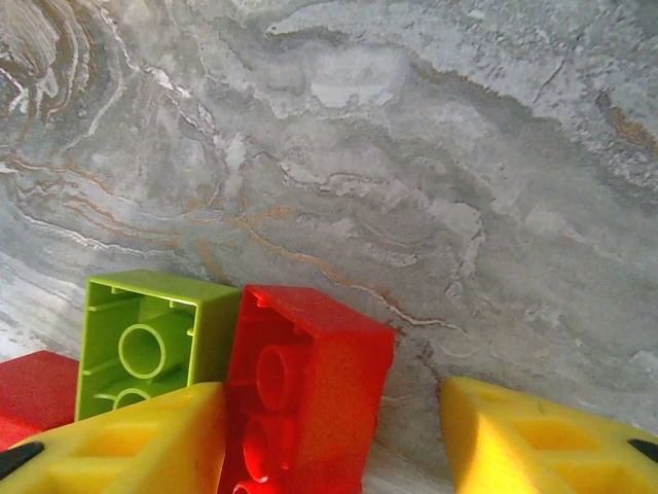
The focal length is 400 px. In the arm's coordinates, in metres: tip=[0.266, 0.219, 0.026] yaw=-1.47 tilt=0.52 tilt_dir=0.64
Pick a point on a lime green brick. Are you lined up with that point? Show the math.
Lime green brick: at (149, 340)
Where the gripper would land: (334, 399)
Gap right in the image: about -0.045 m
Gap up in the image: about 0.014 m
Image right, in the arm's axes = (cos(yaw), sin(yaw)) = (cos(-1.47), sin(-1.47)) = (0.101, -0.995)
Image up, in the arm's axes = (-sin(yaw), cos(yaw)) = (0.995, 0.101)
Move = gap right * image right + gap up * image up = -0.045 * (0.101, -0.995) + 0.014 * (0.995, 0.101) = (0.009, 0.046) m
New position = tip + move = (0.266, 0.219) + (0.009, 0.046) = (0.275, 0.265) m
Length of the move = sqrt(0.009^2 + 0.046^2) = 0.047 m
Lined up (within 0.02 m)? 0.047 >= 0.02, so no
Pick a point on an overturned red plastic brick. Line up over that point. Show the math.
Overturned red plastic brick: at (308, 376)
Where the gripper would land: (334, 399)
Gap right in the image: about 0.000 m
Gap up in the image: about 0.011 m
Image right, in the arm's axes = (cos(yaw), sin(yaw)) = (cos(-1.47), sin(-1.47)) = (0.101, -0.995)
Image up, in the arm's axes = (-sin(yaw), cos(yaw)) = (0.995, 0.101)
Move = gap right * image right + gap up * image up = 0.000 * (0.101, -0.995) + 0.011 * (0.995, 0.101) = (0.011, 0.001) m
New position = tip + move = (0.266, 0.219) + (0.011, 0.001) = (0.277, 0.220) m
Length of the move = sqrt(0.011^2 + 0.001^2) = 0.011 m
Lined up to begin with (within 0.02 m)? 0.011 < 0.02, so yes
